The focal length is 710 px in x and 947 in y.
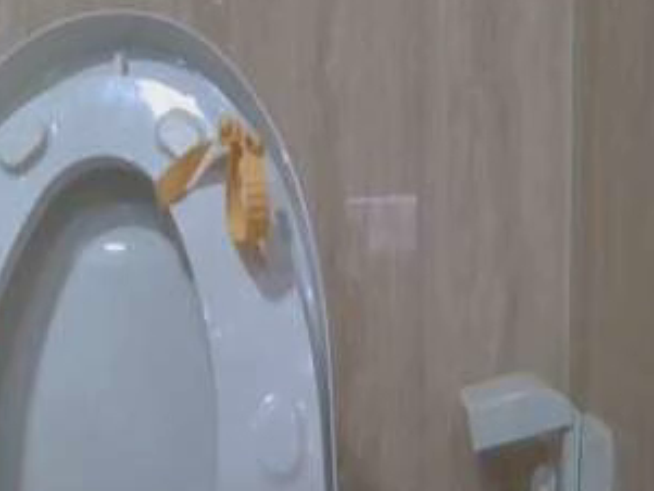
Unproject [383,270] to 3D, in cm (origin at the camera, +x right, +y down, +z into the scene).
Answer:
(7.1, 2.4, 88.6)

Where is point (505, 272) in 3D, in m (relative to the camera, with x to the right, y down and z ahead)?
(0.226, 0.026, 0.883)

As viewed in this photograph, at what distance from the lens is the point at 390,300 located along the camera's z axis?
2.903 feet

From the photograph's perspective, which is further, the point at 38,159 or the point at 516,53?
the point at 516,53

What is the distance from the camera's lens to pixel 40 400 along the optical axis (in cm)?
60.2

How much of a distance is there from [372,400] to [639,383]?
334 mm

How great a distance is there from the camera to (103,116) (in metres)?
0.613

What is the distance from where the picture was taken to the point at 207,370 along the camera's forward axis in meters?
0.603

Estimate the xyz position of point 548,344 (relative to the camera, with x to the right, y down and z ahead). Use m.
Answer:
(0.284, 0.094, 0.879)

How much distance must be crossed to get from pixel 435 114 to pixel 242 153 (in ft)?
1.267

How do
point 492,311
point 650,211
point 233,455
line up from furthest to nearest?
1. point 492,311
2. point 650,211
3. point 233,455

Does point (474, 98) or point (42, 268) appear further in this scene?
point (474, 98)

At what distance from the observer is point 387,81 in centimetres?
88.8

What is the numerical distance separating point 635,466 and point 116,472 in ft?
1.636

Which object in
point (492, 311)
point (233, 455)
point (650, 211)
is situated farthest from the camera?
point (492, 311)

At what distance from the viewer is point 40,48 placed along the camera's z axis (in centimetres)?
63.6

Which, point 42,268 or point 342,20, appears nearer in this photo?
point 42,268

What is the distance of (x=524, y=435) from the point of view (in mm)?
741

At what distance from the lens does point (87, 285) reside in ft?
2.030

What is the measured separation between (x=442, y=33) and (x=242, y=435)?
20.23 inches

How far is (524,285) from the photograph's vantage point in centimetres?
88.1

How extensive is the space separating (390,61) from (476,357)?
0.973 ft

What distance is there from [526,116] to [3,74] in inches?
22.99
